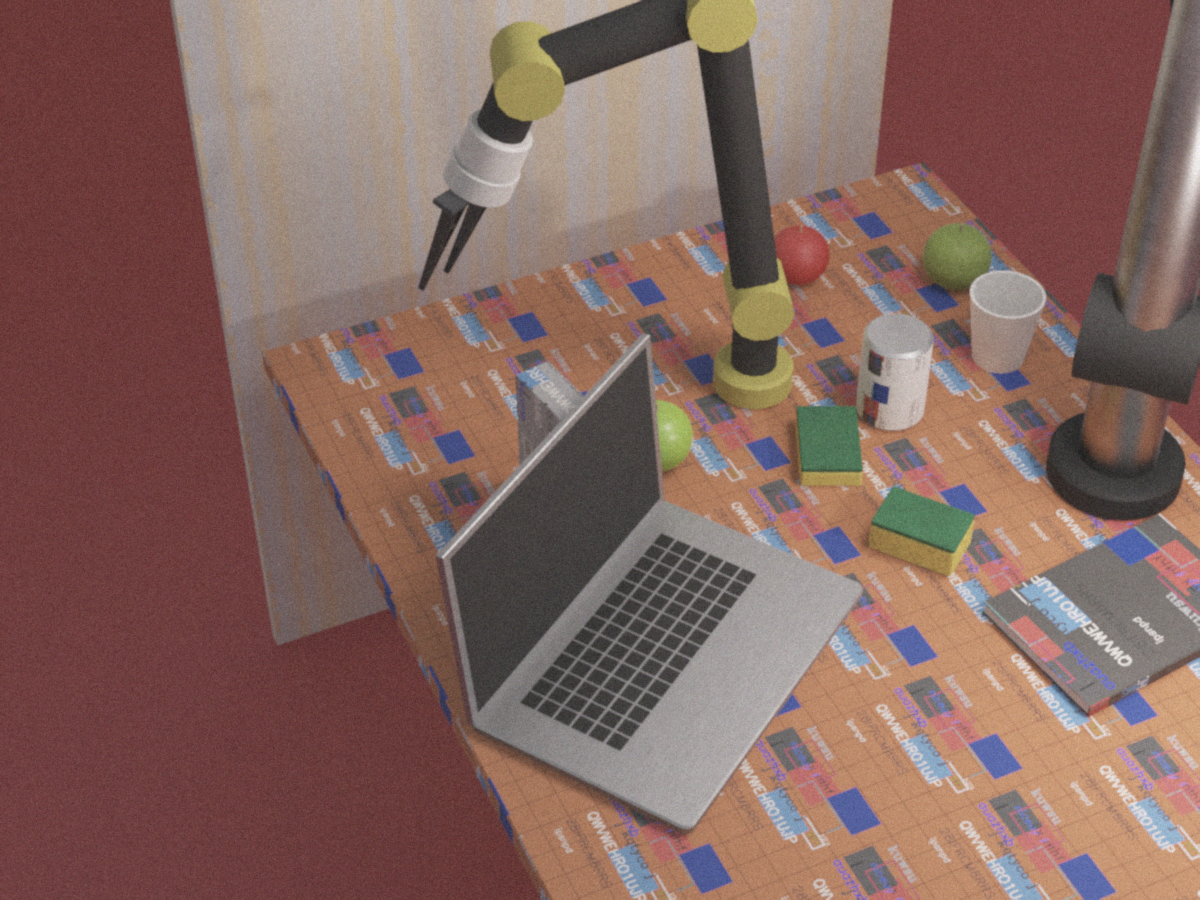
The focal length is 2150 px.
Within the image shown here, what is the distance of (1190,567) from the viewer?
215.7 cm

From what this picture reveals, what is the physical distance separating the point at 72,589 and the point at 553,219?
90.6 centimetres

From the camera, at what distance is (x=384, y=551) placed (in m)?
2.198

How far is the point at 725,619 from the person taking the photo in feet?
6.929

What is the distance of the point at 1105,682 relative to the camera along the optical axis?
204.7 cm

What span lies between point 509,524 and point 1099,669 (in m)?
0.587

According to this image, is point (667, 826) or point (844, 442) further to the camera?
point (844, 442)

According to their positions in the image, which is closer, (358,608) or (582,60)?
(582,60)

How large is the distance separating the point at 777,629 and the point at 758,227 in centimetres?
41.6

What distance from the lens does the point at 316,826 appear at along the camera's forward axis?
8.896 ft

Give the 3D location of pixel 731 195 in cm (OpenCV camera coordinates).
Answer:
(13.3, -25.7, 217.3)

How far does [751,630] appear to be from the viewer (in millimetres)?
2101

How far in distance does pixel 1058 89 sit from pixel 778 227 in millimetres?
1502

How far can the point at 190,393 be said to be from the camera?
331.0cm

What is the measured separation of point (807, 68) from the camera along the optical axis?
2.675 meters

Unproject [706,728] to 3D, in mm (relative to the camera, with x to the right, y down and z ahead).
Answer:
(100, 261, 2012)
